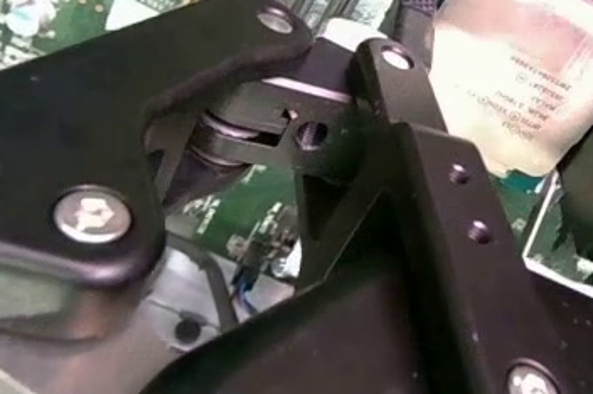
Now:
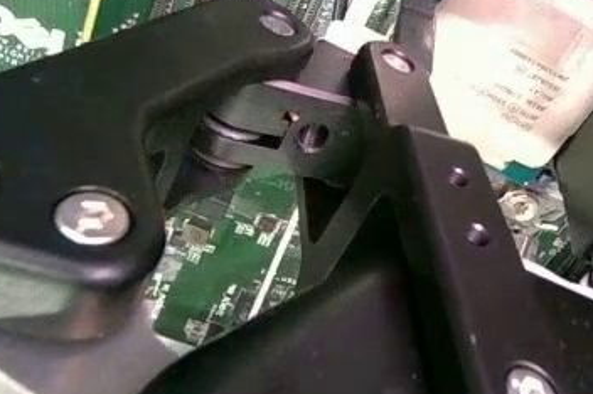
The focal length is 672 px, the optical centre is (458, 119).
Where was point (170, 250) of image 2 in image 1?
hidden
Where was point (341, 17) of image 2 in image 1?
out of view
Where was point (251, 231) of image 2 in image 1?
hidden
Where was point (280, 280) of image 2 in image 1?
hidden
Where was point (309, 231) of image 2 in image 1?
on the gripper
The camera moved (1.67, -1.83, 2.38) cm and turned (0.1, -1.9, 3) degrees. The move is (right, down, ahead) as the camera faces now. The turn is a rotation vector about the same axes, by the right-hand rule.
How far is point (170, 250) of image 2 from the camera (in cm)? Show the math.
Same point in image 1: hidden, so can't triangulate
Depth ~ 19.3 cm
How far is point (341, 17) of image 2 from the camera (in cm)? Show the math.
Same point in image 1: out of view, so can't triangulate
Depth ~ 14.9 cm
